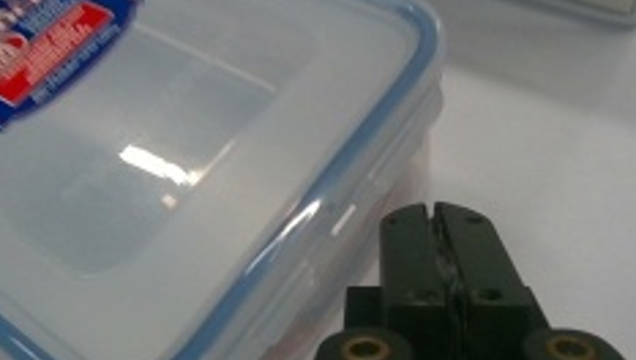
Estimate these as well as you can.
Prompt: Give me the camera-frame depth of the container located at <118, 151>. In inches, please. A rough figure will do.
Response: 6 inches.

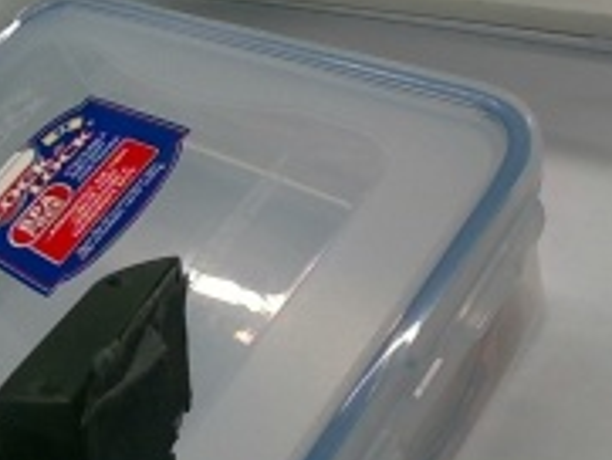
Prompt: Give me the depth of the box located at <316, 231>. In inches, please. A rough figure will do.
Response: 6 inches.

